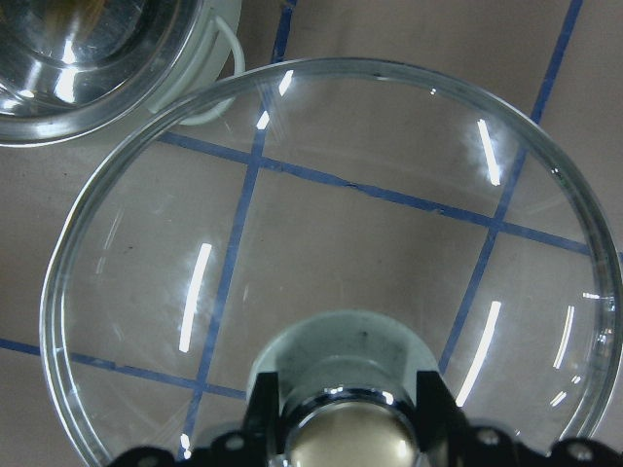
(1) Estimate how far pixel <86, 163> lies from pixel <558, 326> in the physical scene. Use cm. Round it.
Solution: 48
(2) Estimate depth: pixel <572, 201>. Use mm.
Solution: 186
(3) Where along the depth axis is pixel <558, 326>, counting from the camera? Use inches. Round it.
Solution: 18
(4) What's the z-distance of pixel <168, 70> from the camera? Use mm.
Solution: 264
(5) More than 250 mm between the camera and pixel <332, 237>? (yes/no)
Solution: yes
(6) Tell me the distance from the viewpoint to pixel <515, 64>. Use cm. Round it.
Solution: 39
